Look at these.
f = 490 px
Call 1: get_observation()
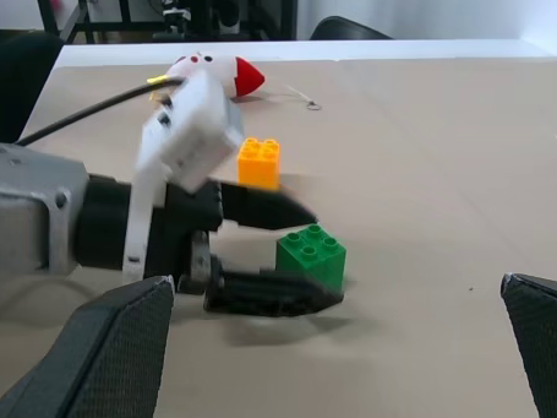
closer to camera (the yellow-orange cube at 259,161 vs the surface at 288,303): The surface at 288,303.
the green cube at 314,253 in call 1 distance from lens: 270 millimetres.
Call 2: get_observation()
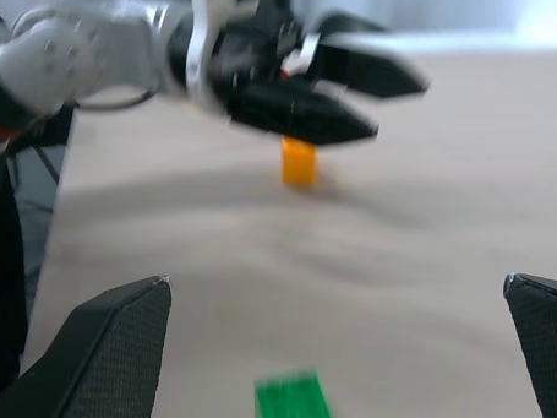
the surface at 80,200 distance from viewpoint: 408 millimetres.
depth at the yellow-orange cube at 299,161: 415 millimetres.
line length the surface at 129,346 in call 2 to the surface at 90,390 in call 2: 14 millimetres.
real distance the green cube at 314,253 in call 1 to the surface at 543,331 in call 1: 189 millimetres.
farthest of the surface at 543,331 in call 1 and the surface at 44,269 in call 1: The surface at 44,269 in call 1.
